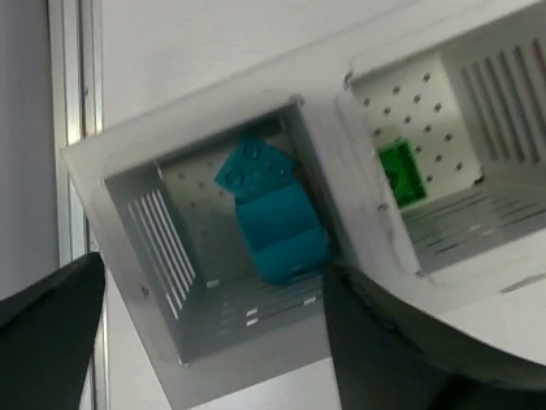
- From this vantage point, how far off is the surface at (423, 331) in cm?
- I'd say 9.2 centimeters.
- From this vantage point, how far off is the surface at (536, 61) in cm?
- I'd say 19.9 centimeters.
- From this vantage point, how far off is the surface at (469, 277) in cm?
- I'd say 18.6 centimeters.
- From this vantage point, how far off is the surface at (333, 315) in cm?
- I'd say 13.3 centimeters.
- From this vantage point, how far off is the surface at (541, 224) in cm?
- I'd say 19.0 centimeters.
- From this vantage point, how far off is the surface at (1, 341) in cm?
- I'd say 8.1 centimeters.
